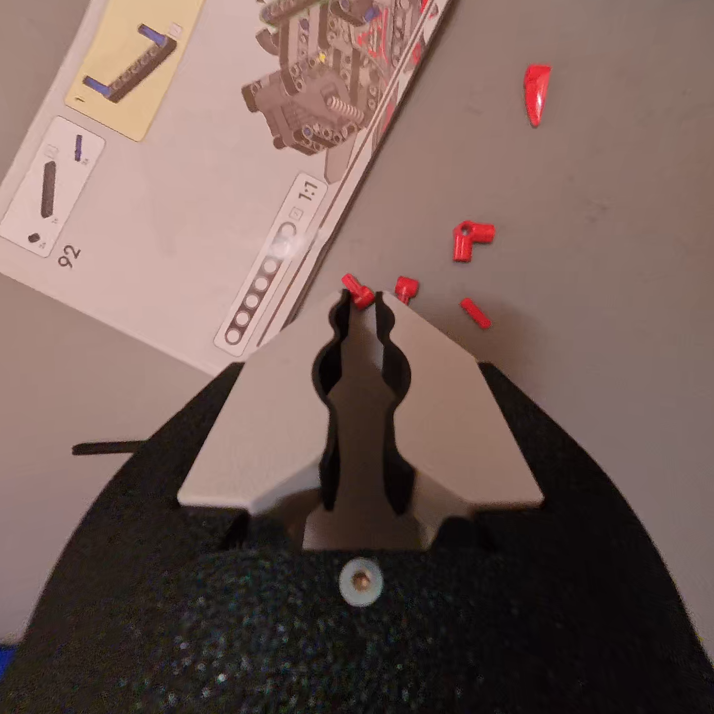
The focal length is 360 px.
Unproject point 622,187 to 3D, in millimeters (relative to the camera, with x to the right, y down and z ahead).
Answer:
(116, -74, 151)

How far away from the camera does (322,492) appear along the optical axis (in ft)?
0.25

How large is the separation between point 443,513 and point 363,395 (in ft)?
0.30

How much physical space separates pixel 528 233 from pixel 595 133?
0.05 m

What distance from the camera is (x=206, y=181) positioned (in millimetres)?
146

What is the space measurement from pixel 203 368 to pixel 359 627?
12.8 cm

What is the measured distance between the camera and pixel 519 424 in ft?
0.26

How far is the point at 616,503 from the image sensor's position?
0.07m

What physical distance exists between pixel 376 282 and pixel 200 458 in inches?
4.10

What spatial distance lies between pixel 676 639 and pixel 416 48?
0.18 metres

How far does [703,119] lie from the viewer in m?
0.15

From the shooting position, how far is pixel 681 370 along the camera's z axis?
0.16 m

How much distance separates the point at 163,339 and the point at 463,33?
0.594ft

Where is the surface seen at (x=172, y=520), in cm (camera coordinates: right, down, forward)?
(-3.1, 2.7, 6.4)

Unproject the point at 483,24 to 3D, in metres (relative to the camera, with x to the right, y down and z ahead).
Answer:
(0.054, -0.142, 0.144)

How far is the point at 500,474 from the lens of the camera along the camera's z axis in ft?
0.23

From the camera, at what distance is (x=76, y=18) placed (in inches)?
5.53

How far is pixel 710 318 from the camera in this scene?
0.516 ft
